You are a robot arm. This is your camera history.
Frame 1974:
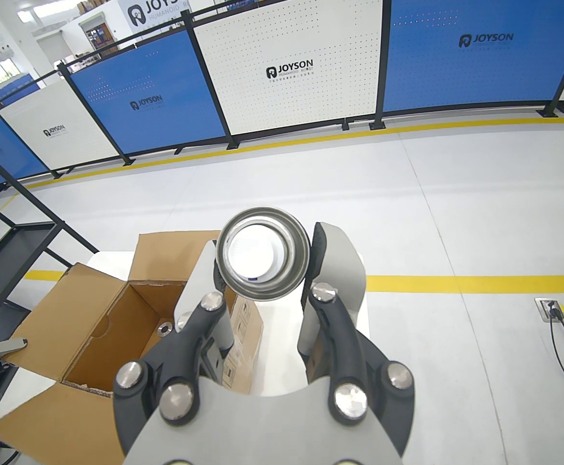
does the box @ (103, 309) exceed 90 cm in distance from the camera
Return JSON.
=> {"answer": false}
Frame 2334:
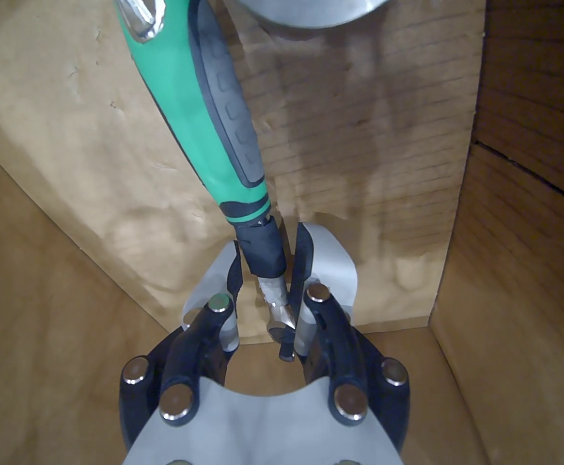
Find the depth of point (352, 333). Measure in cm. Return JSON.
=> {"answer_cm": 7}
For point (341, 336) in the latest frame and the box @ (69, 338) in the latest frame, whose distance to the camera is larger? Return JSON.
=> {"answer": "box @ (69, 338) in the latest frame"}
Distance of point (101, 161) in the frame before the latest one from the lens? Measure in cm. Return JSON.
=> {"answer_cm": 293}
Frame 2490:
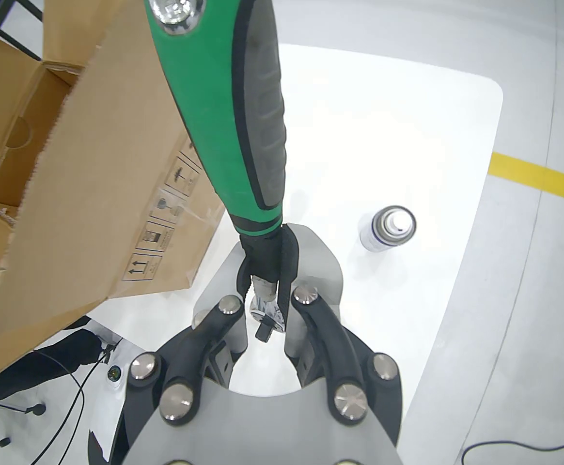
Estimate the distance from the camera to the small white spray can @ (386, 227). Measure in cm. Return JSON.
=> {"answer_cm": 25}
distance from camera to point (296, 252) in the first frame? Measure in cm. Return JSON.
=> {"answer_cm": 10}
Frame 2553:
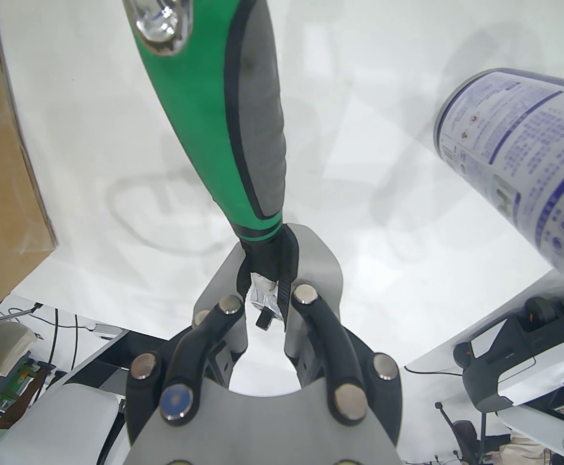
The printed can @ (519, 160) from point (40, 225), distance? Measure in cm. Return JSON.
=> {"answer_cm": 27}
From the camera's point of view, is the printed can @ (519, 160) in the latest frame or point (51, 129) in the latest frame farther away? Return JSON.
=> {"answer": "point (51, 129) in the latest frame"}
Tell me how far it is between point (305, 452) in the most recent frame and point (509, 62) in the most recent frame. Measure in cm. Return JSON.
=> {"answer_cm": 15}
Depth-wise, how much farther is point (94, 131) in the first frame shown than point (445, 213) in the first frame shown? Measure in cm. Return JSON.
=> {"answer_cm": 116}
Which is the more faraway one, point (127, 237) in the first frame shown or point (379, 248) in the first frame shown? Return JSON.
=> {"answer": "point (127, 237) in the first frame shown"}
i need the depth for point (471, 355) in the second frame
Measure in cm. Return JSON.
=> {"answer_cm": 13}
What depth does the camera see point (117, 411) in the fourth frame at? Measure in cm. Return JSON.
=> {"answer_cm": 43}
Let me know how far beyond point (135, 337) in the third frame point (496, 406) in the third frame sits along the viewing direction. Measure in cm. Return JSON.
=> {"answer_cm": 34}
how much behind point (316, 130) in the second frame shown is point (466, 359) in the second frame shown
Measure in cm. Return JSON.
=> {"answer_cm": 4}
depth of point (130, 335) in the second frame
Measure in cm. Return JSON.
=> {"answer_cm": 17}
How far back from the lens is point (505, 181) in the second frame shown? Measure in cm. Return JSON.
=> {"answer_cm": 9}
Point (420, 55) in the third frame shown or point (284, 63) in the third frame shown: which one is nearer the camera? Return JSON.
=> {"answer": "point (284, 63) in the third frame shown"}
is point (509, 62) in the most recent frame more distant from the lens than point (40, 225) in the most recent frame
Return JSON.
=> {"answer": false}
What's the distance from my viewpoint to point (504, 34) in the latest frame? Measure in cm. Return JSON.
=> {"answer_cm": 8}
